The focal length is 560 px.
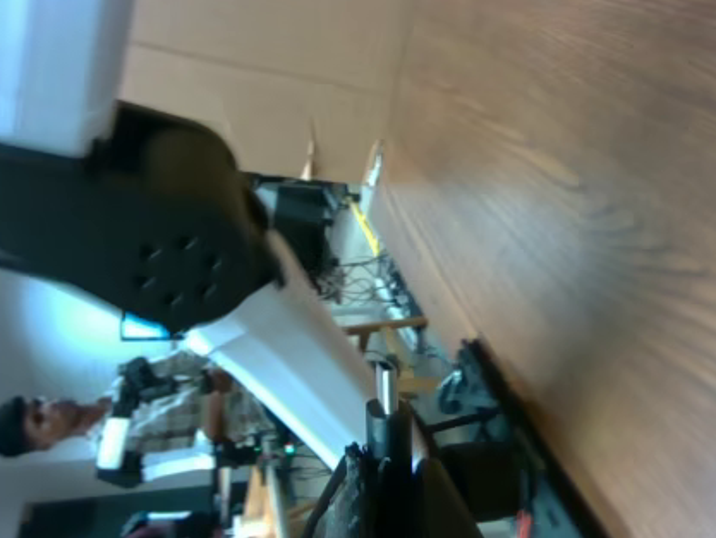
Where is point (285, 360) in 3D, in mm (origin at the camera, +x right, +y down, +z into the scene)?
(-37, 47, 294)

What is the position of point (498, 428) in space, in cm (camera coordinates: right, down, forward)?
(12.5, 14.2, 48.2)

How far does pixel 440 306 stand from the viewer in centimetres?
66.1

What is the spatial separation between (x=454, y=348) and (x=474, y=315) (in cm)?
5.7

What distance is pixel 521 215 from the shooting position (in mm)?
514

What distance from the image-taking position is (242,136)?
2.698 ft

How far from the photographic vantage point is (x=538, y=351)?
1.564 ft

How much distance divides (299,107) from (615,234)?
0.548 metres

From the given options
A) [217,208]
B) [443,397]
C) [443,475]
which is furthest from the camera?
[443,397]

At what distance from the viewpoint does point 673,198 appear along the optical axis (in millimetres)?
348

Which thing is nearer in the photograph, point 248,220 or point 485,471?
point 248,220

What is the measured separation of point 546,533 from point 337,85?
2.115 ft

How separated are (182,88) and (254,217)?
0.590 m

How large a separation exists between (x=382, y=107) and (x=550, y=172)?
1.426 ft

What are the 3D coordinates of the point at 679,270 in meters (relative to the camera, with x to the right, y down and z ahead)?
(0.207, 0.001, 0.341)

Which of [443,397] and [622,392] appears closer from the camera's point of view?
[622,392]

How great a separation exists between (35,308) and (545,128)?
4.102 metres

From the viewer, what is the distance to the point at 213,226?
0.729 ft

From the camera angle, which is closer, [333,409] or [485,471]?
[333,409]

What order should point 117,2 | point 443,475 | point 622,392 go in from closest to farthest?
point 443,475
point 117,2
point 622,392

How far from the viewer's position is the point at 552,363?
45.8 centimetres

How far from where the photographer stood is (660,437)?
34.6 cm

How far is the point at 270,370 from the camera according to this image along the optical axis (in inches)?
11.64
